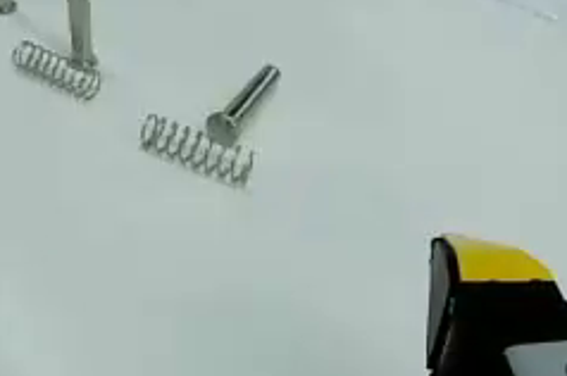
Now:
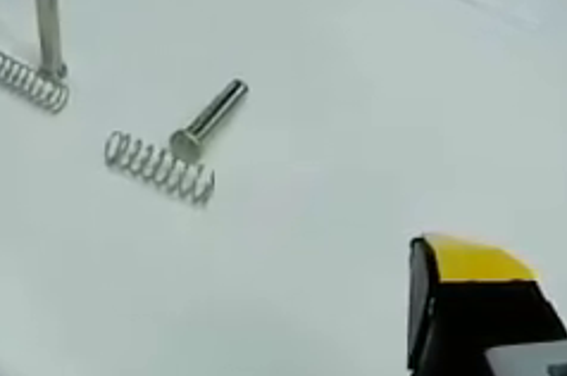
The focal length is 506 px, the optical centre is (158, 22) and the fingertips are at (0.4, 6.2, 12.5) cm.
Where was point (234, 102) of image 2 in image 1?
[267, 85]
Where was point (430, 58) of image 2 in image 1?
[452, 46]
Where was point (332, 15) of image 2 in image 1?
[354, 6]
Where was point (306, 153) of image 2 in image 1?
[338, 136]
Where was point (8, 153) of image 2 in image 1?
[39, 139]
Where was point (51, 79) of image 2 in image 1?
[82, 68]
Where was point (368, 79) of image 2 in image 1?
[393, 66]
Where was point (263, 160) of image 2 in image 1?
[298, 143]
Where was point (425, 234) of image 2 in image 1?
[446, 234]
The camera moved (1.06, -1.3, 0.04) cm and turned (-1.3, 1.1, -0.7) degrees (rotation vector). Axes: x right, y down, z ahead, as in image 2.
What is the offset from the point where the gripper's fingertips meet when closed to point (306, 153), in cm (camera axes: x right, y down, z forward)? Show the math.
In image 1: (338, 136)
Lens distortion: large, but it mostly cancels out here
With the camera's turn undone = (338, 136) rotated by (1.3, -1.1, 0.7) degrees = (325, 125)
Disparity in y = 125 - 153 = -28 px
Pixels from centre = 125 - 22 = 103 px
Depth = (focal length * move down - pixels from centre * move ahead) / disparity = (506 * (-1.3) - 103 * 0.04) / (-28) = (-657.8 - 4.12) / (-28) = -661.92 / (-28) = 23.6 cm
Right of the camera ~ 7.3 cm
Down from the camera ~ 6.5 cm
Offset = (right, down, depth) - fingertips = (7.3, 6.5, 23.6) - (0.4, 6.2, 12.5) = (6.9, 0.3, 11.1) cm
Is that point where the fingertips would close? no
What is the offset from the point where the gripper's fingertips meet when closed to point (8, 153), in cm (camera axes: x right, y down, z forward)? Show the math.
In image 1: (39, 139)
Lens distortion: too large to triangulate
Depth ~ 22.7 cm
Right of the camera ~ -7.1 cm
Down from the camera ~ 6.2 cm
Offset = (right, down, depth) - fingertips = (-7.1, 6.2, 22.7) - (0.4, 6.2, 12.5) = (-7.5, 0.0, 10.2) cm
Is that point where the fingertips would close? no
